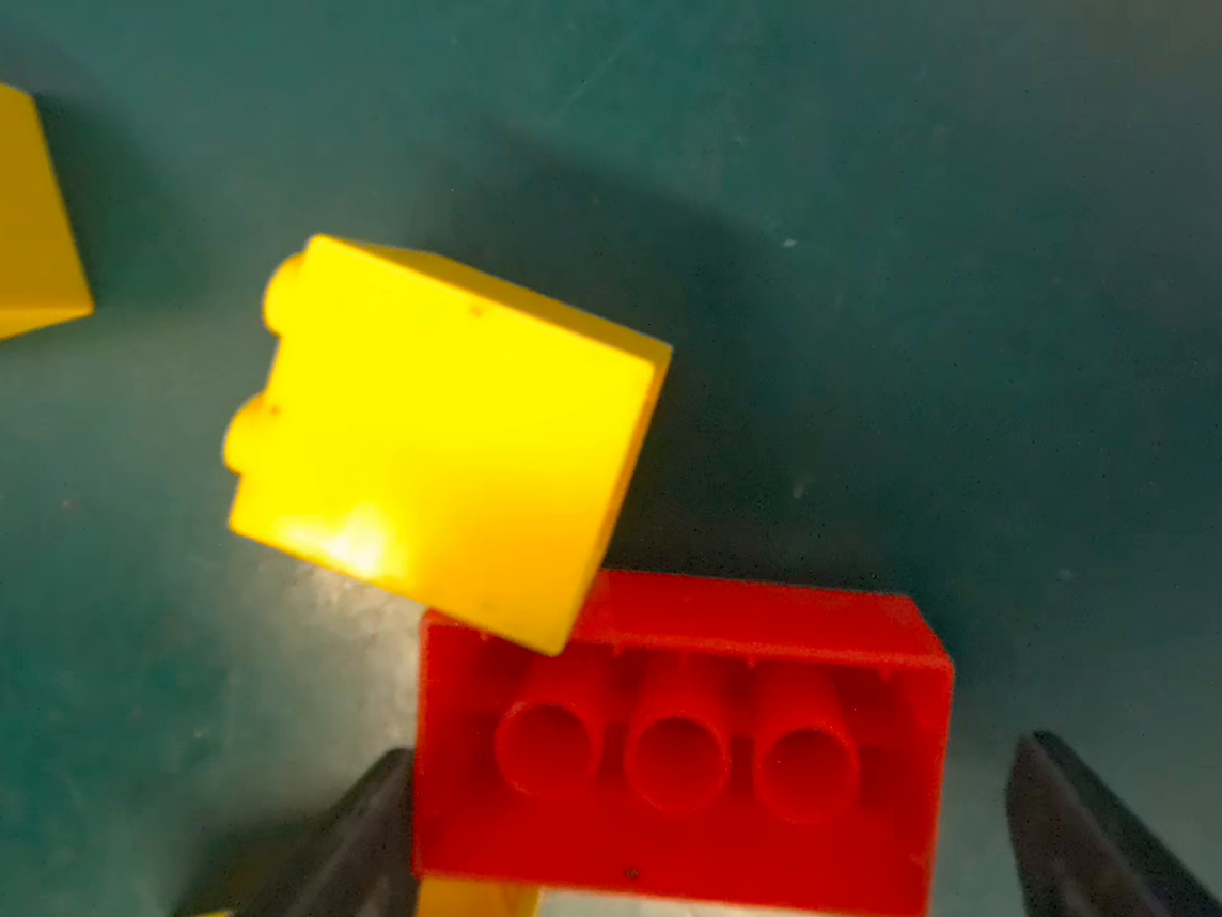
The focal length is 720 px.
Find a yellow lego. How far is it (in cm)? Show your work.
Location: (436, 441)
Edges: (271, 370), (619, 503)
Apparent span = √((619 − 271)² + (503 − 370)²) = 373 px
Physical span ≈ 4.0 cm
Distance from the camera = focal length × physical span / apparent span = 720 × 4.0 / 373 = 7.7 cm
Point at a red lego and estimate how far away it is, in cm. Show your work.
Location: (714, 758)
Edges: (420, 710), (942, 763)
Apparent span = √((942 − 420)² + (763 − 710)²) = 525 px
Physical span ≈ 6.2 cm
Distance from the camera = focal length × physical span / apparent span = 720 × 6.2 / 525 = 8.5 cm
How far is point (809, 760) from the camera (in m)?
0.086
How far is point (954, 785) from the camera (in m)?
0.112
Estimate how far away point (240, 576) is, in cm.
11.3
